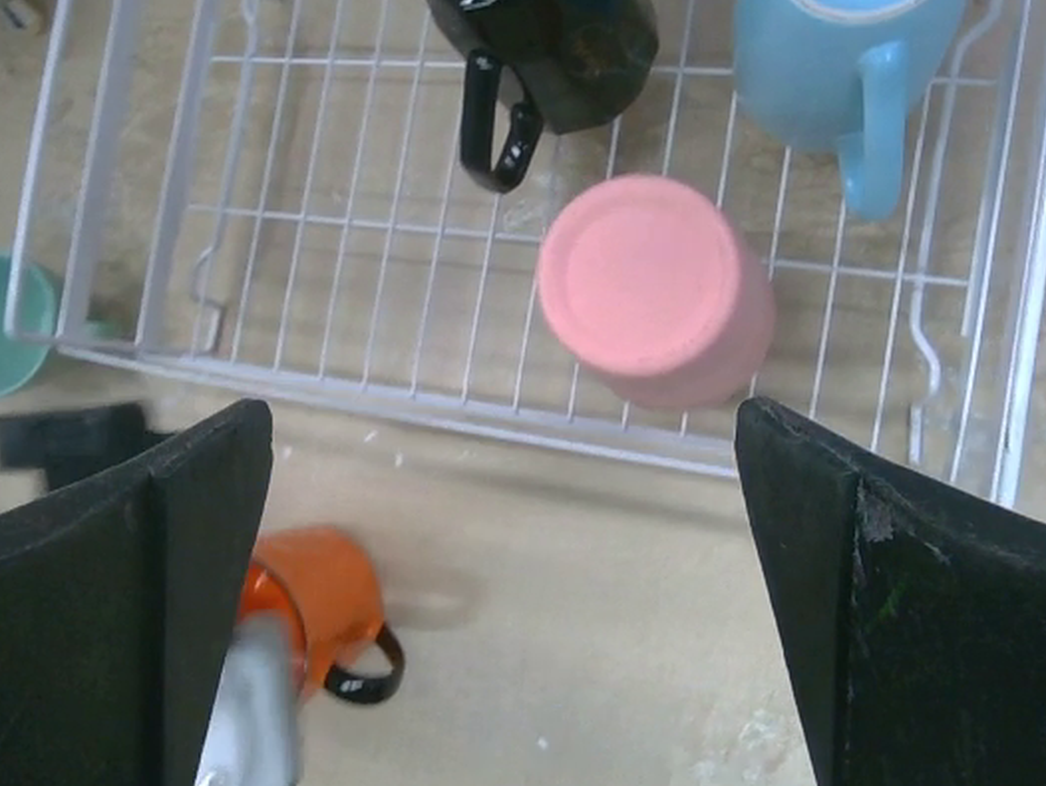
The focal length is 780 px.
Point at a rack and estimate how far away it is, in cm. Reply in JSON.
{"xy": [253, 197], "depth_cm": 47.4}
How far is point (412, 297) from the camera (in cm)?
43.9
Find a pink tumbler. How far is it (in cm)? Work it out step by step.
Location: (657, 293)
Edges: (580, 359), (732, 231)
Apparent size = √((732 - 580)² + (359 - 231)²) = 199 px
Real size ≈ 5.8 cm
Depth = focal length × real size / apparent size = 780 × 5.8 / 199 = 22.7 cm
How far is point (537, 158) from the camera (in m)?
0.422
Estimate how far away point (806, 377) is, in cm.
37.5
